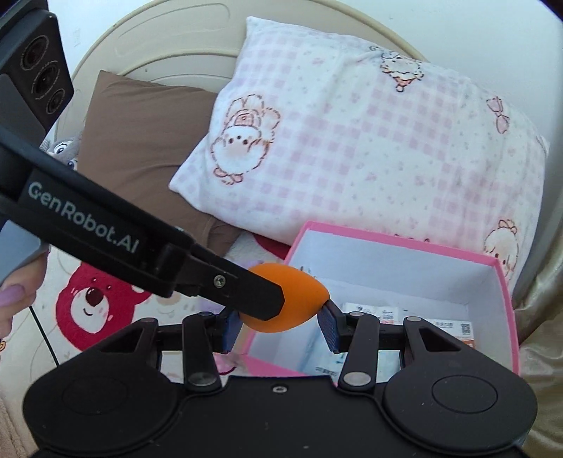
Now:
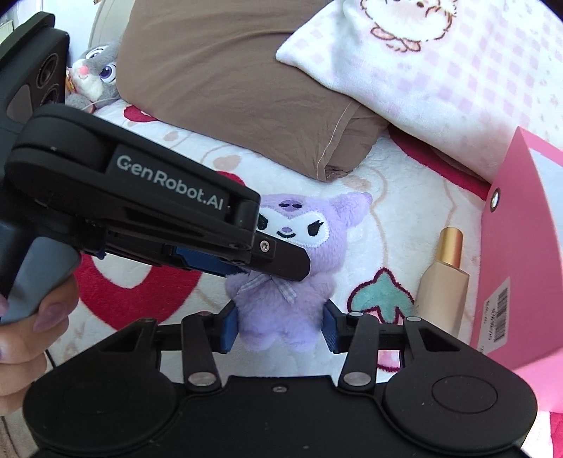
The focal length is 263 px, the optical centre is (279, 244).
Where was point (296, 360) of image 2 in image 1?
[169, 366]
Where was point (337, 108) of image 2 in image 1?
[203, 222]
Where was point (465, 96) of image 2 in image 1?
[277, 203]
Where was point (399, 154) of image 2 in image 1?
[252, 244]
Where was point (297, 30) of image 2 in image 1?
[181, 166]
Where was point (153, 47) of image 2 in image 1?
[101, 159]
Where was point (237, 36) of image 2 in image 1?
[150, 166]
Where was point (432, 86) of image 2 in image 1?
[250, 204]
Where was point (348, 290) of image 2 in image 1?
hidden
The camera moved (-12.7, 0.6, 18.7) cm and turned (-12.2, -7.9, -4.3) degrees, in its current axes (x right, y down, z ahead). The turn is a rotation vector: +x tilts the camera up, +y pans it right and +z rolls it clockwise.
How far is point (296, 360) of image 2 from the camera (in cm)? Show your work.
In image 1: (169, 366)
Lens distortion: too large to triangulate
Estimated depth ≈ 16.9 cm
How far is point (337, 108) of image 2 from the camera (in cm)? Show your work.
In image 1: (203, 222)
Lens distortion: too large to triangulate
Estimated depth ≈ 24.7 cm
